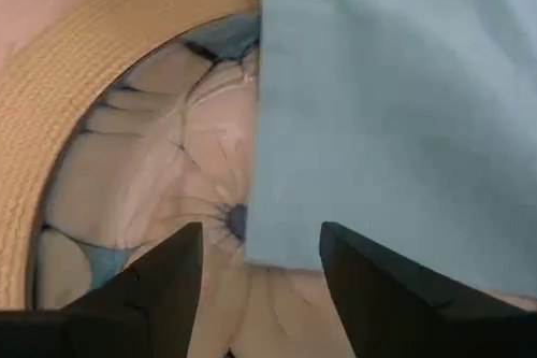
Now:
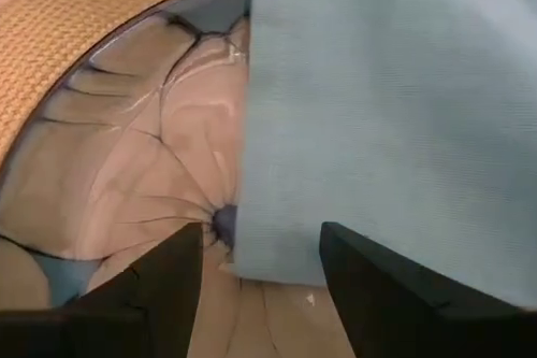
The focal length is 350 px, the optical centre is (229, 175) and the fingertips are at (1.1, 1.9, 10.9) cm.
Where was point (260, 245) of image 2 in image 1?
[267, 240]
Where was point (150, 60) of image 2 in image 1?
[175, 81]
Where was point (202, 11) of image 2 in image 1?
[219, 39]
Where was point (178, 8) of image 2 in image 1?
[198, 36]
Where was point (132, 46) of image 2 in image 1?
[159, 69]
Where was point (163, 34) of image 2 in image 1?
[185, 59]
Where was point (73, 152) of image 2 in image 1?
[111, 158]
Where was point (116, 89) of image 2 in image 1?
[146, 105]
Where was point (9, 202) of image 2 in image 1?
[58, 200]
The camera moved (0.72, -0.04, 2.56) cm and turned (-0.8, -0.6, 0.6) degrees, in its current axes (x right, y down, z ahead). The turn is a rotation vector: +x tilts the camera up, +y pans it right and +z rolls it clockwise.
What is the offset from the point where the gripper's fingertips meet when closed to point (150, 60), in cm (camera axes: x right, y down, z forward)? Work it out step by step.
Same point in image 1: (175, 81)
Lens distortion: small
Without the rotation = (175, 81) rotated by (0.8, 0.6, -0.6) degrees = (178, 76)
Disparity in x = 178 - 150 = 28 px
Pixels from centre = 178 - 229 = -51 px
Depth = (focal length * move right - pixels from centre * move ahead) / disparity = (350 * 0.72 - (-51) * 2.56) / 28 = (252 - (-130.56)) / 28 = 382.56 / 28 = 13.7 cm
Right of the camera = (x - centre x) * depth / focal length = (150 - 229) * 13.7 / 350 = -3.1 cm
Down from the camera = (y - centre y) * depth / focal length = (60 - 175) * 13.7 / 350 = -4.5 cm
From the fingertips = (right, down, depth) - fingertips = (-3.1, -4.5, 13.7) - (1.1, 1.9, 10.9) = (-4.2, -6.4, 2.8) cm
Between the fingers? no
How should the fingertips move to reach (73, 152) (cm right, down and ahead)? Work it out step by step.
Same point in image 1: (111, 158)
Lens distortion: small
Without the rotation = (111, 158) rotated by (0.8, 0.6, -0.6) degrees = (115, 154)
Disparity in x = 115 - 73 = 42 px
Pixels from centre = 115 - 229 = -114 px
Depth = (focal length * move right - pixels from centre * move ahead) / disparity = (350 * 0.72 - (-114) * 2.56) / 42 = (252 - (-291.84)) / 42 = 543.84 / 42 = 12.9 cm
Right of the camera = (x - centre x) * depth / focal length = (73 - 229) * 12.9 / 350 = -5.7 cm
Down from the camera = (y - centre y) * depth / focal length = (152 - 175) * 12.9 / 350 = -0.8 cm
From the fingertips = (right, down, depth) - fingertips = (-5.7, -0.8, 12.9) - (1.1, 1.9, 10.9) = (-6.8, -2.7, 2.0) cm
Between the fingers? no
